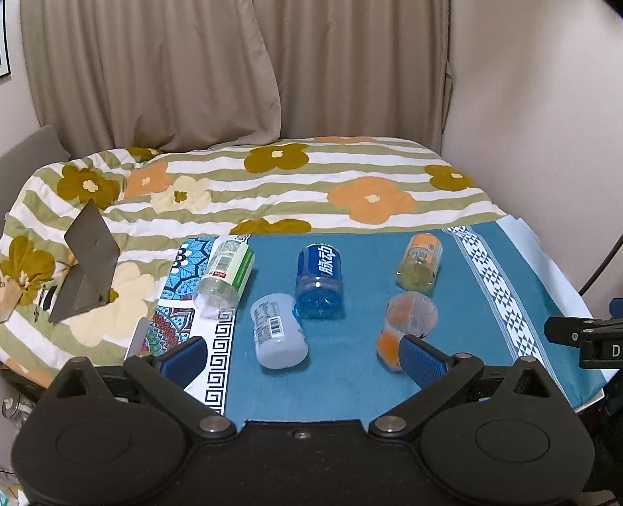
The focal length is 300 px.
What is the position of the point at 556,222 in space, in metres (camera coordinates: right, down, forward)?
(0.822, -0.118, 0.745)

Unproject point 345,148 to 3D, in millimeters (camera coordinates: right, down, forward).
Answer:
(144, -441, 1192)

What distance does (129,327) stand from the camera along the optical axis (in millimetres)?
575

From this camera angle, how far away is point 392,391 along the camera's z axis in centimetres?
31.0

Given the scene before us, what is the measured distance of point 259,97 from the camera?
1.172 m

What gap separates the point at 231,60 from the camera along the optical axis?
1084mm

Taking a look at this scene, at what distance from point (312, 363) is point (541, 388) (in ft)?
0.975

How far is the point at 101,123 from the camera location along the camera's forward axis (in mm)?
1154

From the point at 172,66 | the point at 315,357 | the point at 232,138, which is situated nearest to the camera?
the point at 315,357

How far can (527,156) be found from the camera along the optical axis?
0.826m

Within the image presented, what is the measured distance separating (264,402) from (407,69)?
1.528 m

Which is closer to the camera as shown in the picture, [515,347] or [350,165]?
[515,347]

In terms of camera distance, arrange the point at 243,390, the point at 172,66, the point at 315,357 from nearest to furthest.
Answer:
the point at 243,390, the point at 315,357, the point at 172,66

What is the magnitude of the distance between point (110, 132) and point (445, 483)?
175.0cm

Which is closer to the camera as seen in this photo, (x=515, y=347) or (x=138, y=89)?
(x=515, y=347)

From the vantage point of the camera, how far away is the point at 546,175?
0.753 metres

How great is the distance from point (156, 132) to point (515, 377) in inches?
66.54

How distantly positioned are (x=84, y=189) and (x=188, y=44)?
30.59 inches

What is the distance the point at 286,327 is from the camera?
0.315 m

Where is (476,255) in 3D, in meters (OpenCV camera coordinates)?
(0.299, 0.001, 0.481)

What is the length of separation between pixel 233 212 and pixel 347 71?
0.894 metres

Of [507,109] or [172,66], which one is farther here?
[172,66]

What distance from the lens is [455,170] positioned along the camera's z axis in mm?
1084
